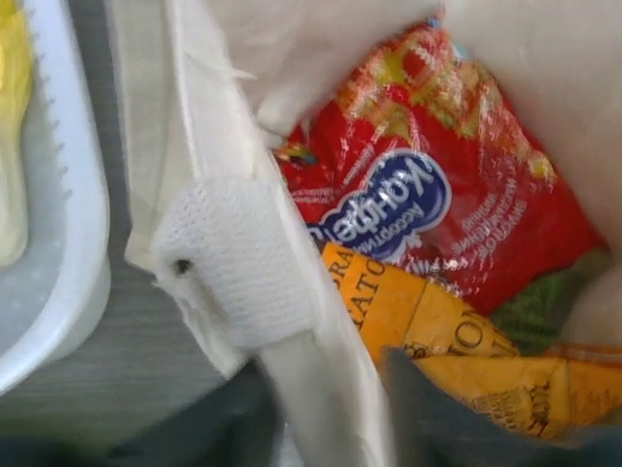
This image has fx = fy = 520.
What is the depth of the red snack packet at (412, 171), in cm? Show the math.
Actual span ≈ 18.5 cm
Edges: (349, 79), (503, 301)
Span in the image = √((503 − 349)² + (301 − 79)²) = 270 px
Depth = focal length × actual span ÷ span in the image = 520 × 18.5 ÷ 270 = 35.6 cm
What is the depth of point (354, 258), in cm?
33.1
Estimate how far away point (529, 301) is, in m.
0.38
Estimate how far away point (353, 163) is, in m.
0.36
